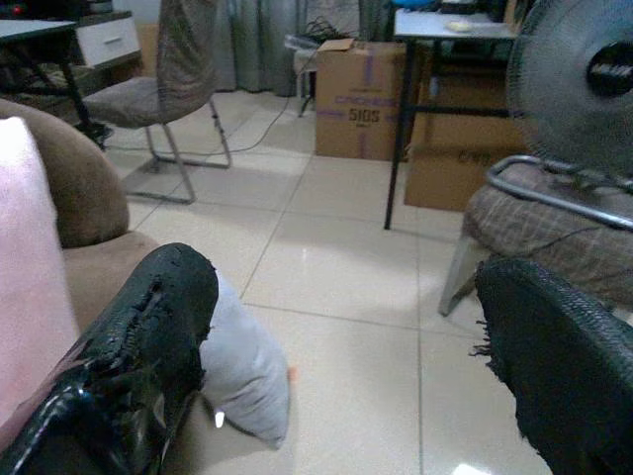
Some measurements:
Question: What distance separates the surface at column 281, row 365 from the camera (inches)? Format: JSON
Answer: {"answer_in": 35.7}

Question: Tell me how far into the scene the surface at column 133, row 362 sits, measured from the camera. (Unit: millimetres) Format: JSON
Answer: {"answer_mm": 63}

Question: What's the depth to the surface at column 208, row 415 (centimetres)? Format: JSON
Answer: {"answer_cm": 93.2}

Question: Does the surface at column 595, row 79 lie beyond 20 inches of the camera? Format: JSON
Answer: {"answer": true}

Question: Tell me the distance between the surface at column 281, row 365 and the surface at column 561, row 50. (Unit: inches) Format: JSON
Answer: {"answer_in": 34.8}

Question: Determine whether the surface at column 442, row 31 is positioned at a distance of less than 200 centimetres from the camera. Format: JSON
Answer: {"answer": true}

